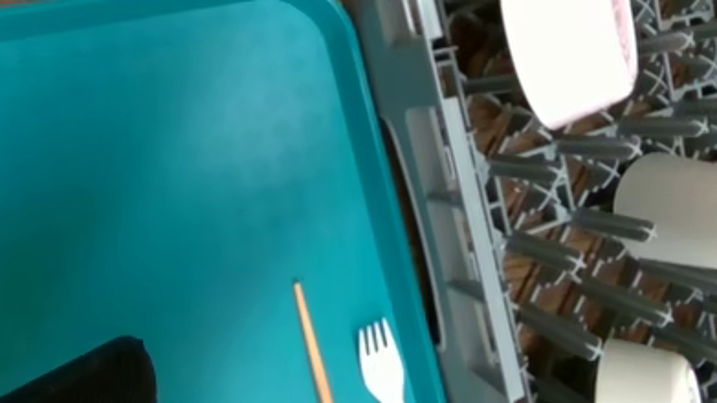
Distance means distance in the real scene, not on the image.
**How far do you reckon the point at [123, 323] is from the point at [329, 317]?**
0.114 meters

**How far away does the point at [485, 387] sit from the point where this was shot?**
0.332 meters

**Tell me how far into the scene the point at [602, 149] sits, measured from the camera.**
0.344 meters

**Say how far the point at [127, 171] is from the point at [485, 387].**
0.229 meters

